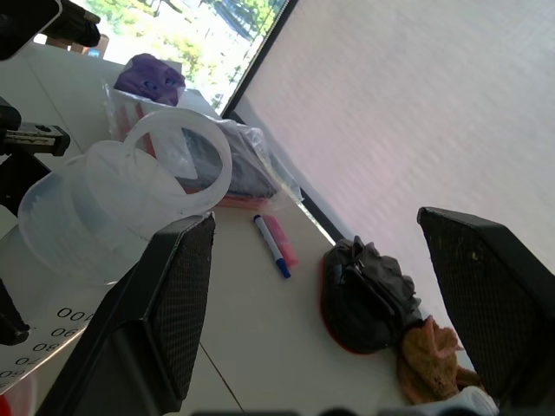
Find the blue-and-pink marker pen and give the pixel.
=> 275,243
